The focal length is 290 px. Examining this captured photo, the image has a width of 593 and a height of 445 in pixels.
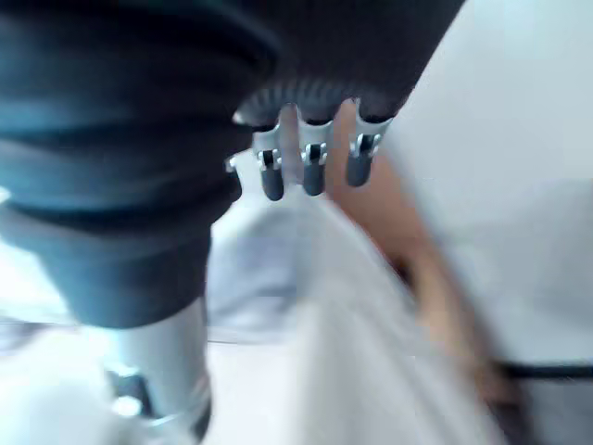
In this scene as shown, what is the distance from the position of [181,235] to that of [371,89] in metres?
0.066

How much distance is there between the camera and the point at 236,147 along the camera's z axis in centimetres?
7.3

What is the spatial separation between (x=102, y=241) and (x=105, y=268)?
12 mm

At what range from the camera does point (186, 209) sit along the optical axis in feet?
0.230

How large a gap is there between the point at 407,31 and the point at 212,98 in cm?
4.8

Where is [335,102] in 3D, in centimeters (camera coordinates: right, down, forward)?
(1.7, -4.3, 9.4)

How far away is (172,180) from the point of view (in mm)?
63

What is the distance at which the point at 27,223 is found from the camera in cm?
6.1

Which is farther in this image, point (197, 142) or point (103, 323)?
point (103, 323)

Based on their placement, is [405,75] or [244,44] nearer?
[244,44]

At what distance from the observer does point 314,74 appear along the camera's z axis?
7.2 cm

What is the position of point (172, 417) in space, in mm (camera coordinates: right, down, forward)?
(-48, 80, 129)

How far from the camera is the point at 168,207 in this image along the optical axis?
6.7 cm

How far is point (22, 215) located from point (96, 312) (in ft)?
0.107

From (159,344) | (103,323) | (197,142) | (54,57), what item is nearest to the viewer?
(54,57)

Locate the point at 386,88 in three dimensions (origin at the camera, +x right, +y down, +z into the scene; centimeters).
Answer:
(3.0, -4.2, 8.4)

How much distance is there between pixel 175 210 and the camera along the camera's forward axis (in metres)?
0.069

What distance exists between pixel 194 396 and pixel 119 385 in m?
0.031

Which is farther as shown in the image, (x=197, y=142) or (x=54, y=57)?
(x=197, y=142)

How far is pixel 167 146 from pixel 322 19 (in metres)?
0.041

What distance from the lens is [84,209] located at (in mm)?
62

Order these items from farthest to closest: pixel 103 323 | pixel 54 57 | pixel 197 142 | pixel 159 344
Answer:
1. pixel 159 344
2. pixel 103 323
3. pixel 197 142
4. pixel 54 57

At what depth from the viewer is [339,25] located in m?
0.061
